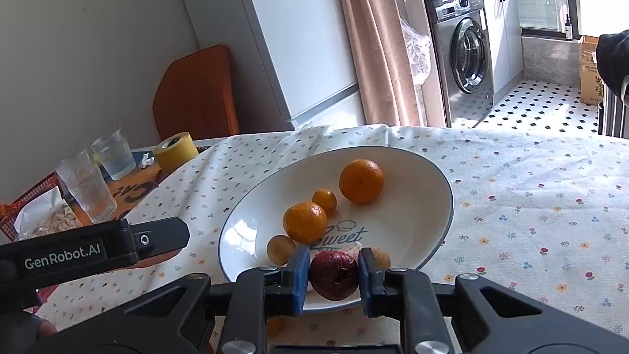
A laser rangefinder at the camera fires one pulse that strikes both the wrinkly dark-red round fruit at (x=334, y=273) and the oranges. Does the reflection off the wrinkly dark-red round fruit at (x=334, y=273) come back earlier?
Yes.

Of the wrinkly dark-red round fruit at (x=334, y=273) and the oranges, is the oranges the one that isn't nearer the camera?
Yes.

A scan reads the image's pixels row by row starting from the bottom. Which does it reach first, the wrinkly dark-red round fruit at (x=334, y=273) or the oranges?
The wrinkly dark-red round fruit.

